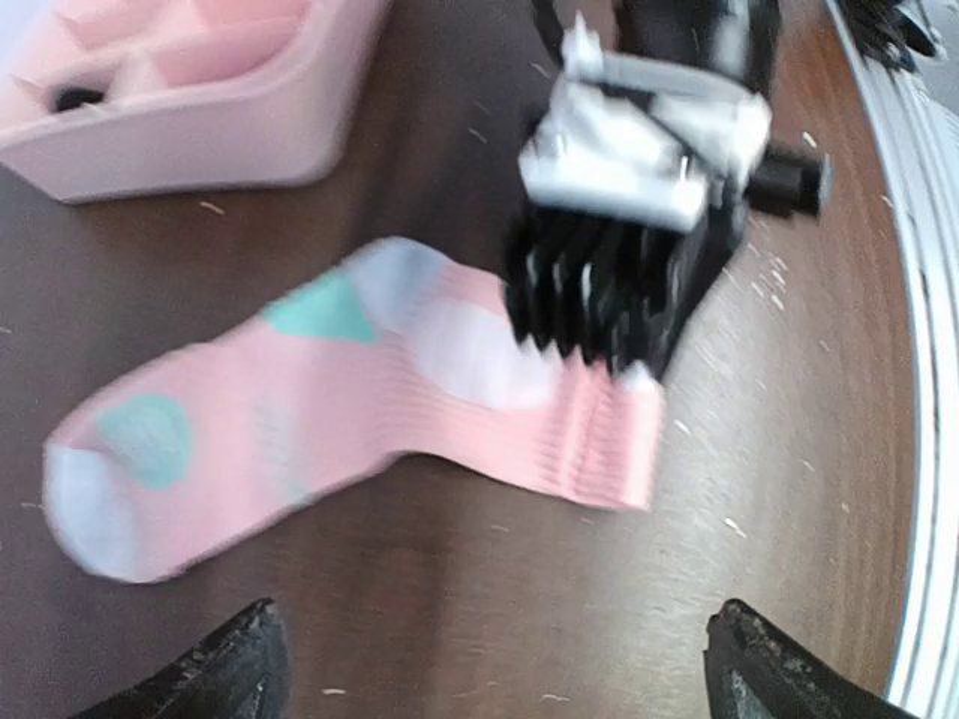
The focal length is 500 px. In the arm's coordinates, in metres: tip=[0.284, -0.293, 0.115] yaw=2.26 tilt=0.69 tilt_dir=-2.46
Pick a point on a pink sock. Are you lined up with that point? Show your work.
Pink sock: pixel (345, 405)
Spot straight below the gripper: (495, 571)
Offset right in the picture ≈ -0.064 m
Offset up in the picture ≈ 0.068 m
Picture right, in the arm's axes = (cos(yaw), sin(yaw)) = (cos(2.26), sin(2.26)) = (-0.636, 0.772)
Picture up, in the arm's axes = (-sin(yaw), cos(yaw)) = (-0.772, -0.636)
Move = offset right · picture right + offset up · picture up = -0.064 · (-0.636, 0.772) + 0.068 · (-0.772, -0.636) = (-0.012, -0.093) m
New position = tip + move = (0.284, -0.293) + (-0.012, -0.093) = (0.272, -0.386) m
Length of the move = √((-0.012)² + (-0.093)²) = 0.094 m
Lined up (within 0.02 m)? 0.094 ≥ 0.02, so no
